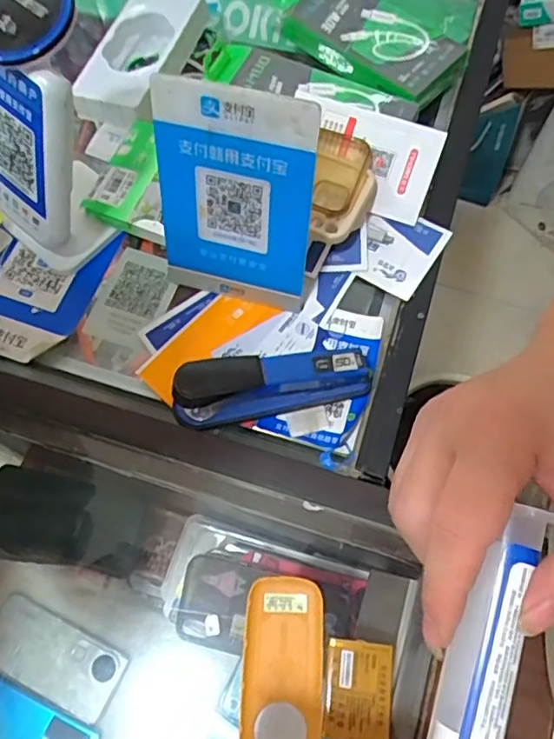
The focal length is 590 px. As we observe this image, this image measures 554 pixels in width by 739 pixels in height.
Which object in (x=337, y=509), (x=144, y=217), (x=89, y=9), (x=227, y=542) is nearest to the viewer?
(x=337, y=509)

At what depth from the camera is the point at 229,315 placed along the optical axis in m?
0.509

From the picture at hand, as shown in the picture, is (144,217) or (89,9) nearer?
(144,217)

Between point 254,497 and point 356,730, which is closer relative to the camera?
point 356,730

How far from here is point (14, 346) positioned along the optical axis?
506mm

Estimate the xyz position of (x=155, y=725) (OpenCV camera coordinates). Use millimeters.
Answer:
(-129, 378, 629)

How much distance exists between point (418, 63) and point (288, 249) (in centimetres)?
25.2

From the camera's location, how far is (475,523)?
212mm

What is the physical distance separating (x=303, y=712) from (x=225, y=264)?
331 millimetres

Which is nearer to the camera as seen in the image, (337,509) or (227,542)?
(337,509)

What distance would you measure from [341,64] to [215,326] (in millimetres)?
293

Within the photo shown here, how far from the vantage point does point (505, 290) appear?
1.453 metres

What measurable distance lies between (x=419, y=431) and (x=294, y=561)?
343mm

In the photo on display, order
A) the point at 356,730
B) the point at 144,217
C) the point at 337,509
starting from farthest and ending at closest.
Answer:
the point at 144,217
the point at 337,509
the point at 356,730

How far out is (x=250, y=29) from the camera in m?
0.649

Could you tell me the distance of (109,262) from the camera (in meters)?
0.538

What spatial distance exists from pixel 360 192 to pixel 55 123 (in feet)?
0.811

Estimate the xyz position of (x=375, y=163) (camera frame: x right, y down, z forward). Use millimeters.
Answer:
(86, -179, 515)

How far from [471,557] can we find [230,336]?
0.332 m

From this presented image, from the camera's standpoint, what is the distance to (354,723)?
37.8 cm

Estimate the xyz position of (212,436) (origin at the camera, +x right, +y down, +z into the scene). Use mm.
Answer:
(-50, 52, 459)

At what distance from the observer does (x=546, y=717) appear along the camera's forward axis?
14.86 inches

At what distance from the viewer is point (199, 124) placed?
1.338 feet
